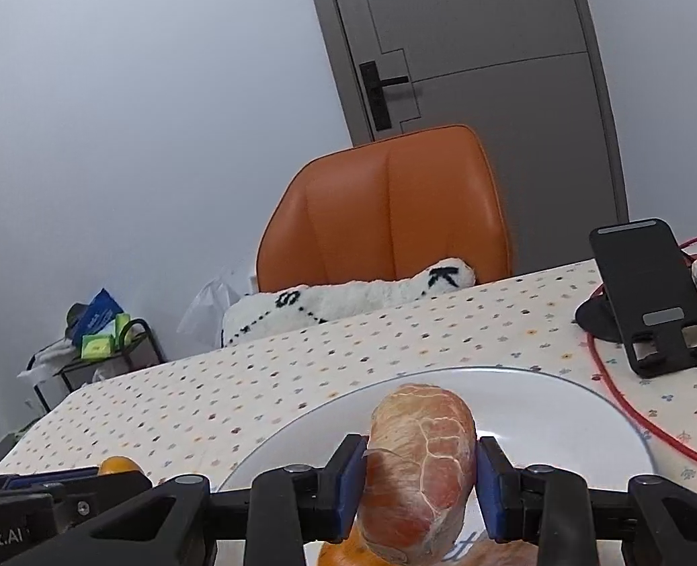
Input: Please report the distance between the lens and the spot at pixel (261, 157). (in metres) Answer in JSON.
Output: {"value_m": 1.689}
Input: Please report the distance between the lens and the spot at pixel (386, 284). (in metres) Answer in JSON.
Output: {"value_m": 0.753}
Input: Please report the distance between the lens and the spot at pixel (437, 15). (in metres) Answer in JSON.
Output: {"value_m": 1.457}
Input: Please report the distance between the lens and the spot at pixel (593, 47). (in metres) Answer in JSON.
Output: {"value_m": 1.407}
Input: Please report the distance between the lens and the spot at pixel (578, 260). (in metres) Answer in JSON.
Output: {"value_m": 1.654}
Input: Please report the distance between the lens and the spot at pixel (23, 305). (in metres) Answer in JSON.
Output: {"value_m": 2.008}
